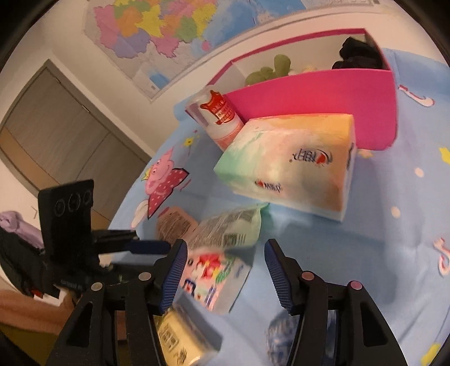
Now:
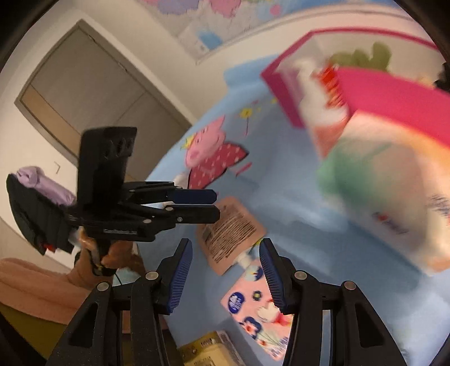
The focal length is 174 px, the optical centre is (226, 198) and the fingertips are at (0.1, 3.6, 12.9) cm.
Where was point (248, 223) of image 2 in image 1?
[186, 221]
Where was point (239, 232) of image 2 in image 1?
[180, 228]
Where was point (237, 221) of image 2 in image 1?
[178, 221]
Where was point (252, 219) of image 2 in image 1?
[189, 218]
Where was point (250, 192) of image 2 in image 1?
[189, 200]
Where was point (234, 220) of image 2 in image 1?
[177, 221]
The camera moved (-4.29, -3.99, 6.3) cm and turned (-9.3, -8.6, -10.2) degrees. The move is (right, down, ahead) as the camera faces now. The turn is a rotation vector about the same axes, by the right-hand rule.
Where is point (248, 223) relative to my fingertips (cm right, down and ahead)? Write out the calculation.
Same point in image 1: (186, 221)
Lens distortion: small
Without the rotation = (186, 221) rotated by (9.3, 8.6, 10.2) degrees = (212, 188)
Shift in x = 212 − 248 = -36 px
Pixels from centre = 212 − 226 = -14 px
Depth = (focal length × move right − pixels from centre × move ahead) / shift = (174 × (-4.29) − (-14) × 6.3) / (-36) = (-746.46 − (-88.2)) / (-36) = -658.26 / (-36) = 18.3 cm
Right of the camera = (x − centre x) × depth / focal length = (248 − 226) × 18.3 / 174 = 2.3 cm
Down from the camera = (y − centre y) × depth / focal length = (223 − 198) × 18.3 / 174 = 2.6 cm
Offset = (right, down, depth) − fingertips = (2.3, 2.6, 18.3) − (0.1, 3.6, 12.9) = (2.2, -1.0, 5.4) cm
Between the fingers? no
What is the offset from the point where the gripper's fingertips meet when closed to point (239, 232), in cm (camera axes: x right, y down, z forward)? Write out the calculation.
Same point in image 1: (180, 228)
Lens distortion: small
Without the rotation = (180, 228) rotated by (9.3, 8.6, 10.2) degrees = (205, 193)
Shift in y = 193 − 232 = -39 px
Pixels from centre = 193 − 198 = -5 px
Depth = (focal length × move down − pixels from centre × move ahead) / shift = (174 × (-3.99) − (-5) × 6.3) / (-39) = (-694.26 − (-31.5)) / (-39) = -662.76 / (-39) = 17.0 cm
Right of the camera = (x − centre x) × depth / focal length = (239 − 226) × 17.0 / 174 = 1.3 cm
Down from the camera = (y − centre y) × depth / focal length = (232 − 198) × 17.0 / 174 = 3.3 cm
Offset = (right, down, depth) − fingertips = (1.3, 3.3, 17.0) − (0.1, 3.6, 12.9) = (1.2, -0.3, 4.1) cm
Between the fingers? no
